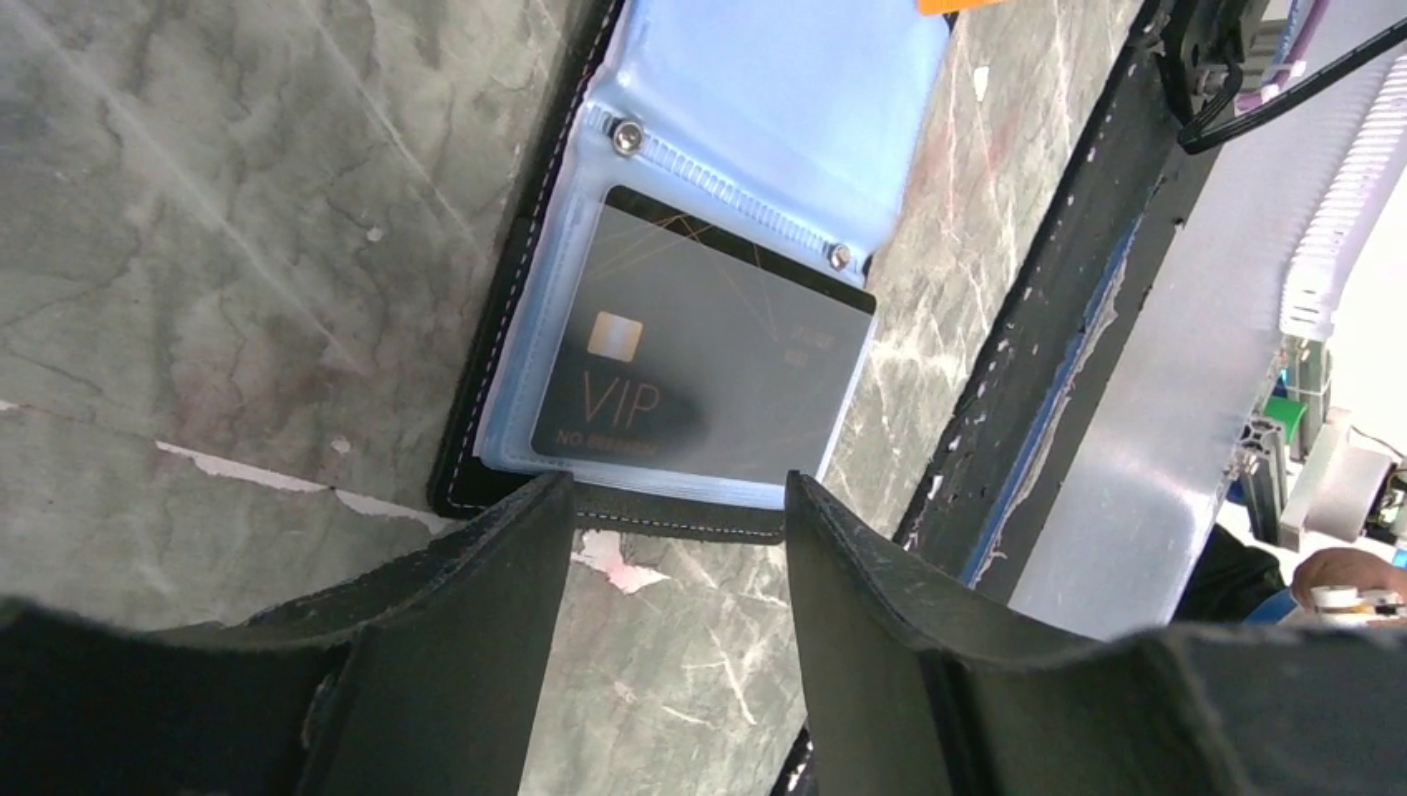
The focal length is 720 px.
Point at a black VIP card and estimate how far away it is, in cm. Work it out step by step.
Pixel: (710, 349)
Edge pixels: (668, 470), (745, 240)
Apparent size = sqrt((745 - 668)^2 + (470 - 240)^2) = 243 px
Physical size ≈ 5.5 cm
Depth = focal length * physical size / apparent size = 720 * 5.5 / 243 = 16.3 cm
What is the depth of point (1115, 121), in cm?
28.4
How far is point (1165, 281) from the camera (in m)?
0.373
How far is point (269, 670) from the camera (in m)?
0.048
